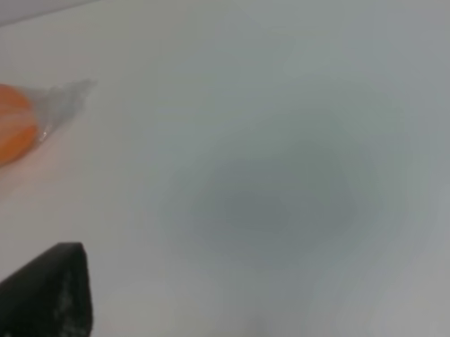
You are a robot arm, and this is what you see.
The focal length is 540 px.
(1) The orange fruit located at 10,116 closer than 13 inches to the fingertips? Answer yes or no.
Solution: No.
